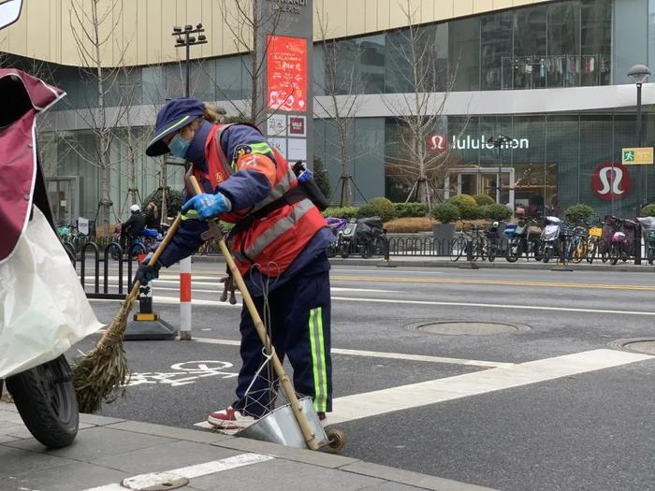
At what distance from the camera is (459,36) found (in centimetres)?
4397

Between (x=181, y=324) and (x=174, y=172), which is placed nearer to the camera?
(x=181, y=324)

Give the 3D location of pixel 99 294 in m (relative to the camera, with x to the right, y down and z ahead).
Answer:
(-3.49, 0.75, 13.40)

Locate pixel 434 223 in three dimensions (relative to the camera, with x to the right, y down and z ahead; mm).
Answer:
(4193, -879, 34188)

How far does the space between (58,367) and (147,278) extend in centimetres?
74

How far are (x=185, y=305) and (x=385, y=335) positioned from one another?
2176mm

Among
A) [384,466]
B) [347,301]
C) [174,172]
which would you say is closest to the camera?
[384,466]

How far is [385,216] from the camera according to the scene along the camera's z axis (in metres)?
35.3

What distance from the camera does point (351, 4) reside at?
4475cm

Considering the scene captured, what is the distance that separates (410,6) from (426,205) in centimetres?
1190

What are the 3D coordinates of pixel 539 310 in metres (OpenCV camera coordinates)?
(2.83, 0.86, 11.66)

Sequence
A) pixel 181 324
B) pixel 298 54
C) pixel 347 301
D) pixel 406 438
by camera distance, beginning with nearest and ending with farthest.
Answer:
1. pixel 406 438
2. pixel 181 324
3. pixel 347 301
4. pixel 298 54

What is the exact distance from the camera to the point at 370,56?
147ft

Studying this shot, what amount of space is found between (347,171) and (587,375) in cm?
3745

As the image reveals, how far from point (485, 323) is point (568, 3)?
36275mm

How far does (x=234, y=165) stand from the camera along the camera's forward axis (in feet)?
15.2

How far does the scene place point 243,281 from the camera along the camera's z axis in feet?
15.4

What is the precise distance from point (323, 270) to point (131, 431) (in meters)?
1.38

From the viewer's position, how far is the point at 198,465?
405cm

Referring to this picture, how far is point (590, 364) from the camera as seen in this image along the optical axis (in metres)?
7.50

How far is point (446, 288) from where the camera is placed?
15.4 metres

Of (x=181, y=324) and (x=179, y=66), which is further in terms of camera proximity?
(x=179, y=66)

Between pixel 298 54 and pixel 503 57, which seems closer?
pixel 298 54
